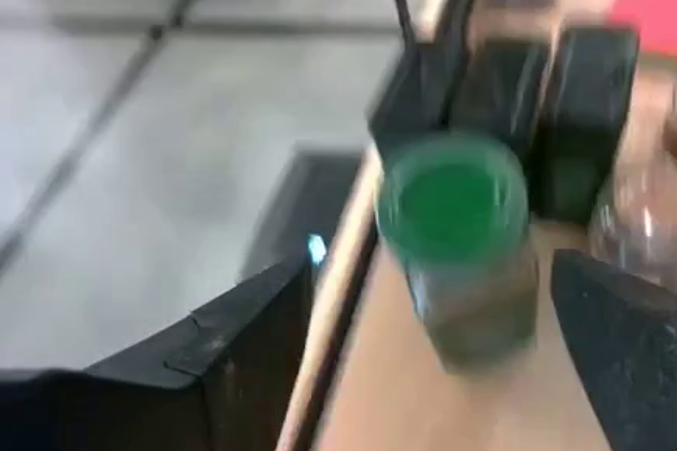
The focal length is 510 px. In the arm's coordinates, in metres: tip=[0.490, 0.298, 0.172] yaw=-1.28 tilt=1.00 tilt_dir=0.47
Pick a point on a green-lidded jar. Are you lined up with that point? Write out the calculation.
Green-lidded jar: pixel (456, 251)
Going straight down, the gripper lands at: (493, 400)
Offset right in the picture ≈ 0.002 m
Offset up in the picture ≈ 0.014 m
Picture right, in the arm's axes = (cos(yaw), sin(yaw)) = (cos(-1.28), sin(-1.28)) = (0.287, -0.958)
Picture up, in the arm's axes = (-sin(yaw), cos(yaw)) = (0.958, 0.287)
Move = offset right · picture right + offset up · picture up = 0.002 · (0.287, -0.958) + 0.014 · (0.958, 0.287) = (0.014, 0.002) m
Target = tip + move = (0.490, 0.298) + (0.014, 0.002) = (0.504, 0.300) m
Distance to move = √(0.014² + 0.002²) = 0.014 m
Lined up (within 0.02 m)? 0.014 < 0.02, so yes
